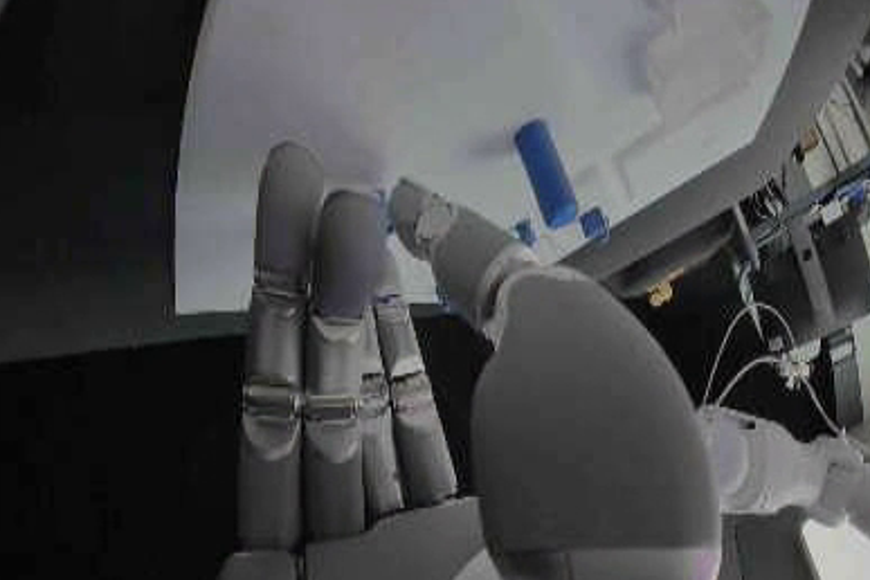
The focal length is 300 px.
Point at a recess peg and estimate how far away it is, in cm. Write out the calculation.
Location: (542, 169)
Edge pixels: (527, 122), (566, 225)
Size in the image = √((566 - 527)² + (225 - 122)²) = 110 px
Real size ≈ 4.1 cm
Distance from the camera = focal length × real size / size in the image = 300 × 4.1 / 110 = 11.2 cm
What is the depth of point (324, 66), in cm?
7.0
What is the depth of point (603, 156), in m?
0.179
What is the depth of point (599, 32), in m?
0.092
